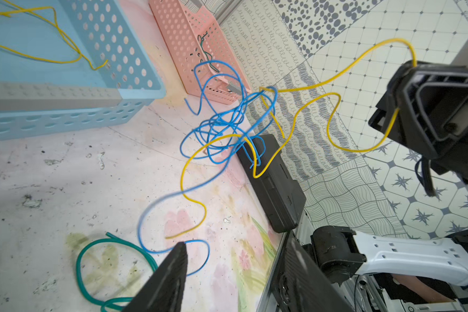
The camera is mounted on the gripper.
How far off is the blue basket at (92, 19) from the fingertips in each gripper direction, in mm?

left by 191, up by 125, forward by 222

